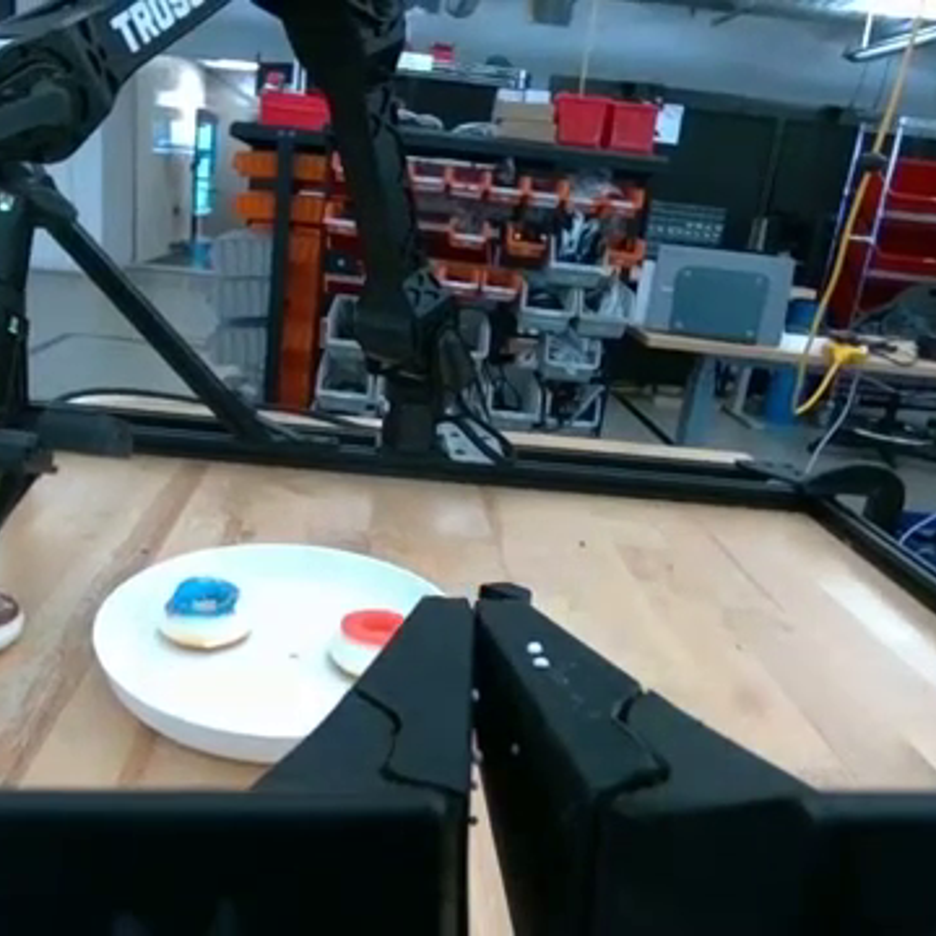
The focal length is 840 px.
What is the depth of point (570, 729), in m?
0.07
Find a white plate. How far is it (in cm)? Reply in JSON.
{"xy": [235, 700], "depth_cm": 39.5}
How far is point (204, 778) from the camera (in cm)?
35.0
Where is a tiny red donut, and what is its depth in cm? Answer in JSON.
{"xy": [367, 625], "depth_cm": 44.6}
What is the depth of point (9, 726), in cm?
37.0
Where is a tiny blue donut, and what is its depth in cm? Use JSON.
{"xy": [206, 596], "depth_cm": 46.0}
